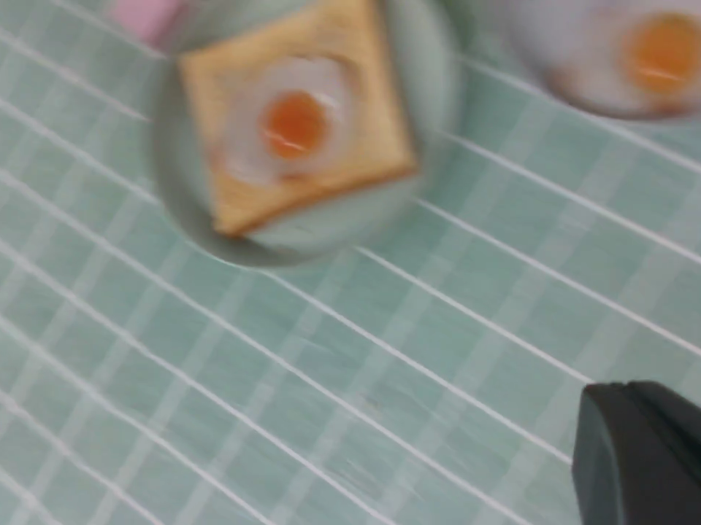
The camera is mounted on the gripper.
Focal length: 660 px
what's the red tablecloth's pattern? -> it's green, not red, with white lines
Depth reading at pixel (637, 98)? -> 33.1 cm.
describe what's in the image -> A slice of toast with a fried egg sits on a pale plate on a green cloth with white lines, with another egg at the top right, a bit of something pink at the top left and a dark gripper part at the lower right.
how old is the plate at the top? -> can't tell from a photo
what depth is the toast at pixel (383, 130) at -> 35.9 cm.
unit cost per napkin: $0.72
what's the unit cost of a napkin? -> $0.72
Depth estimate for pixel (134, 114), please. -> 43.4 cm.
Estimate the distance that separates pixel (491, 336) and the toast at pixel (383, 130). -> 12.5 cm.
